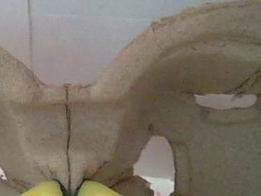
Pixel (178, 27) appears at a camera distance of 0.085 meters.
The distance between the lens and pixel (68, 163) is 0.091 meters.
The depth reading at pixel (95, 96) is 0.087 meters.
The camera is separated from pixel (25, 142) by 0.090 meters.
